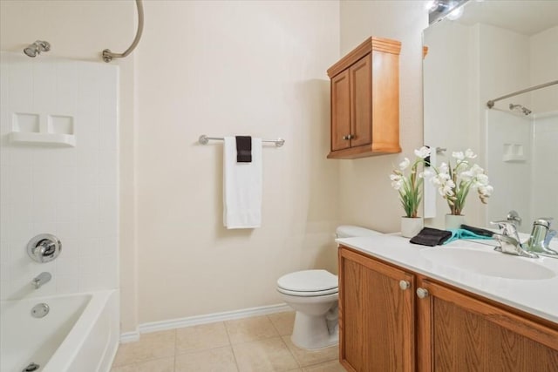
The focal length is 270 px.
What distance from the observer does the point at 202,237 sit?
6.94ft

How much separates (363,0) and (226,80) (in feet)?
4.06

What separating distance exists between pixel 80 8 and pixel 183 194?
1398 mm

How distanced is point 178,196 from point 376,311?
1540 millimetres

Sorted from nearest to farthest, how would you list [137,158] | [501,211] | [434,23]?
[501,211] → [434,23] → [137,158]

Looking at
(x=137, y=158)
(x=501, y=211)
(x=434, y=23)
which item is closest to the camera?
(x=501, y=211)

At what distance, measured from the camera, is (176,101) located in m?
2.05

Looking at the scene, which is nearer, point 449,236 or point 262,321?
point 449,236

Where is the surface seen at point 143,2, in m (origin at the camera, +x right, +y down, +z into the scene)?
(-0.99, -1.35, 1.99)

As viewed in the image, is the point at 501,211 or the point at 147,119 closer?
the point at 501,211

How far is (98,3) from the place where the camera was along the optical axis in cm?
182

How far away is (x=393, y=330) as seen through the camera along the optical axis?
1.10 m

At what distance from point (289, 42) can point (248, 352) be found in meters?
2.40

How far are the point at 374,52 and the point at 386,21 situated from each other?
402 mm

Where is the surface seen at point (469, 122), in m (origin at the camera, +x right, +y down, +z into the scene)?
(0.99, -0.33, 1.40)

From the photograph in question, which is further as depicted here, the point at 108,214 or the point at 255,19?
the point at 255,19

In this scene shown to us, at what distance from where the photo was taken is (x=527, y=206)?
119cm

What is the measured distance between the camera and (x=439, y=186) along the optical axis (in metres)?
1.45

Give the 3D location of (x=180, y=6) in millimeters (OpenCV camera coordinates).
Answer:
(-750, -1361, 2057)

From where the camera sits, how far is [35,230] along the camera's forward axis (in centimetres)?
170

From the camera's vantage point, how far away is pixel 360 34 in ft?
7.09

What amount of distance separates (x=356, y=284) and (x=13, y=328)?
1.97m

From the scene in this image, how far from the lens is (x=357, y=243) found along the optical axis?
1396 mm
